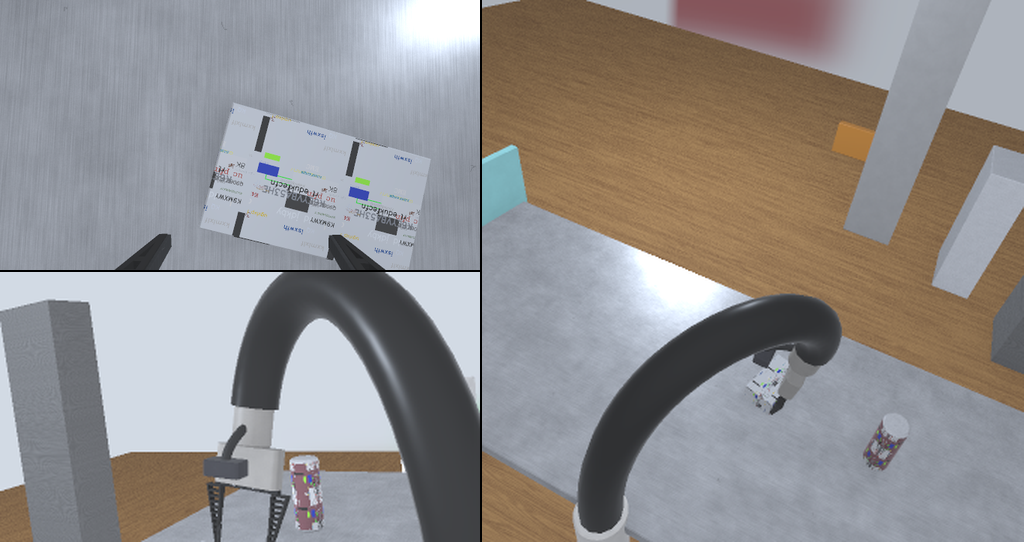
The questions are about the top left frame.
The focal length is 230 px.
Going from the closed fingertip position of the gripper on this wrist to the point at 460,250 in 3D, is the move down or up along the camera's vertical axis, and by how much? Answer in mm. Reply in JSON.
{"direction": "down", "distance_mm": 34}

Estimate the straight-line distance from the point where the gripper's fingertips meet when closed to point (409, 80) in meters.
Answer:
0.17

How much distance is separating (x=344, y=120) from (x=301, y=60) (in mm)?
55

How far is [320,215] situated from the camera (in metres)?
0.13

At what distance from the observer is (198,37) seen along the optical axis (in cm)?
16.9

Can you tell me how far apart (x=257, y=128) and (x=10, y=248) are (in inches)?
6.87

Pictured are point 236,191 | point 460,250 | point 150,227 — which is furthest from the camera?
point 460,250

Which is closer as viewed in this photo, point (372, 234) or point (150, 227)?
point (372, 234)

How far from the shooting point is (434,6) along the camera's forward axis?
188 mm

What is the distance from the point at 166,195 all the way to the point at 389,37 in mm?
206

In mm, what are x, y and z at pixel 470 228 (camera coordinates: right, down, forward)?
(178, 72, 180)

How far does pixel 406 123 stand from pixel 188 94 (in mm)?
166

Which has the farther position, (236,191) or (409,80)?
(409,80)

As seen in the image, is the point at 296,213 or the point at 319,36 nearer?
the point at 296,213

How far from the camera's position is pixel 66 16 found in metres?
0.16

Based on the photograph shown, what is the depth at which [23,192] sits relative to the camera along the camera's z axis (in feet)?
0.50

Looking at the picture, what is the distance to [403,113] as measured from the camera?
0.592ft

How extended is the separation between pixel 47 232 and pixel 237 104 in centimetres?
14.9

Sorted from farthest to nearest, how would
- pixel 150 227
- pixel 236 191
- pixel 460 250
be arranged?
pixel 460 250, pixel 150 227, pixel 236 191

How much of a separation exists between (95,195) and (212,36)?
13.6cm

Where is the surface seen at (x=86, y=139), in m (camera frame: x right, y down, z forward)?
(-0.103, 0.003, 0.157)

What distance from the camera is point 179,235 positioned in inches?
6.28

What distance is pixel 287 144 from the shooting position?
128 mm

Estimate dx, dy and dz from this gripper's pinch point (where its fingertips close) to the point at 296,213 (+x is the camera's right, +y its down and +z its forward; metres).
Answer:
(0.026, -0.012, 0.007)

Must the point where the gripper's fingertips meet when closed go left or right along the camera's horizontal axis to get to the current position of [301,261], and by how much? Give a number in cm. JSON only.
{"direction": "right", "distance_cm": 3.9}

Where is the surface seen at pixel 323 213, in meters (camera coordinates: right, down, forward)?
(0.045, 0.043, 0.128)

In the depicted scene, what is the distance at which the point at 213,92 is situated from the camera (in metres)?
0.17
